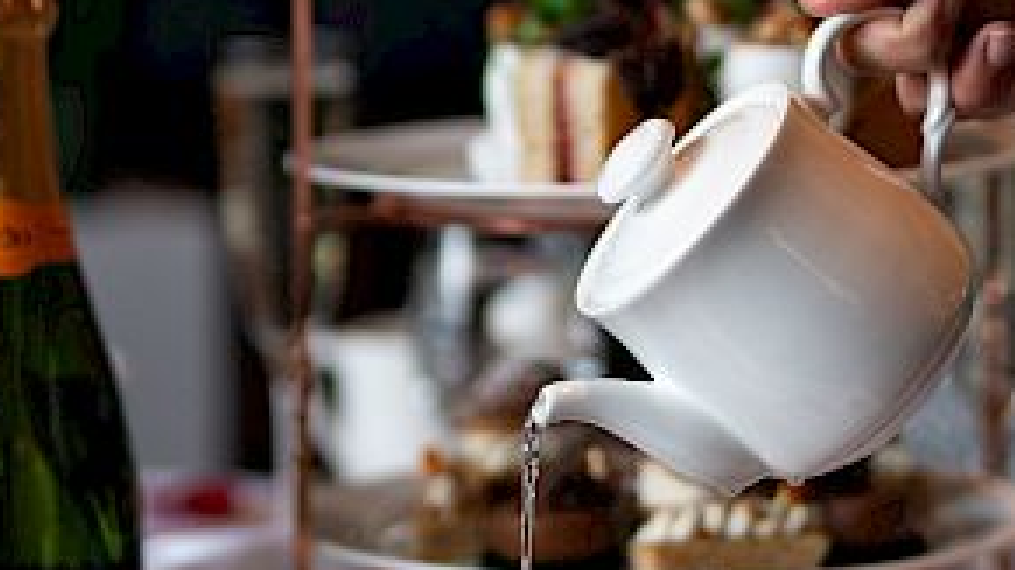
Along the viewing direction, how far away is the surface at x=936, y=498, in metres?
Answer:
1.84 m
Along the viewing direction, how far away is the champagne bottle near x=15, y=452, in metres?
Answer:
1.69 m
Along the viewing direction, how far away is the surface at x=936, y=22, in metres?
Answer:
1.58 m
